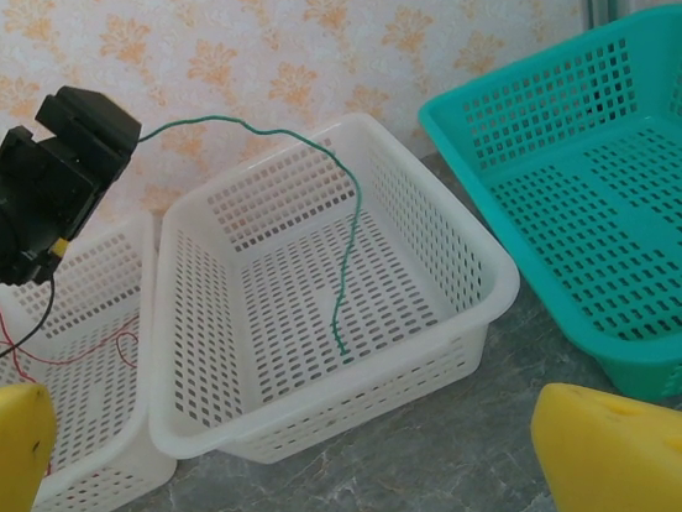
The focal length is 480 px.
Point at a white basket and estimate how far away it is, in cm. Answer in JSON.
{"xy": [255, 384], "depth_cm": 44.4}
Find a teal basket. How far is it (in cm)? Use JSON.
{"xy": [562, 141], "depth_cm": 51.2}
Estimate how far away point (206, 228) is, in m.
0.580
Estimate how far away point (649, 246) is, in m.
0.387
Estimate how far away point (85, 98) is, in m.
0.299
